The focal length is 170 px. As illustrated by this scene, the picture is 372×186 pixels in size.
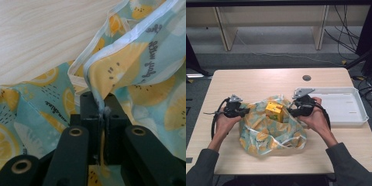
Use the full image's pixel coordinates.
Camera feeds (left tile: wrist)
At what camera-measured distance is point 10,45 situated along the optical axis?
185 millimetres

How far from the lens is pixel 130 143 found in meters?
0.068

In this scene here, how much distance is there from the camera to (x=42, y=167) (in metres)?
0.062

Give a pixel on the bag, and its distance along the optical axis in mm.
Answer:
[135,70], 110 mm

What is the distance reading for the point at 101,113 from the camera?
90 millimetres

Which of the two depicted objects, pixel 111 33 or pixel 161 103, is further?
pixel 111 33

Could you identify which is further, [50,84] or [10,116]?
[50,84]

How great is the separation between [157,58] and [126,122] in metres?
0.058

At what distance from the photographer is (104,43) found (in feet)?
0.639

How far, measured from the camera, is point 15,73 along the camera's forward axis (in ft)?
0.551

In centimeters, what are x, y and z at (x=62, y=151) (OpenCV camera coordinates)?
(-1.1, 2.2, 6.2)

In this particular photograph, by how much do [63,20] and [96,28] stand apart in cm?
4.3

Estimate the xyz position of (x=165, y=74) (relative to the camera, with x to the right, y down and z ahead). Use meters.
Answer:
(0.058, -0.015, 0.139)

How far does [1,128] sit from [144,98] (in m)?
0.129

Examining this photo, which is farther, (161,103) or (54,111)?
(161,103)

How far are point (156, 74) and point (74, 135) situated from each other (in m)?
0.087

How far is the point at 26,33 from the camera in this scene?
0.197 meters

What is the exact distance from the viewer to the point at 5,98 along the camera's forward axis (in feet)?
0.465
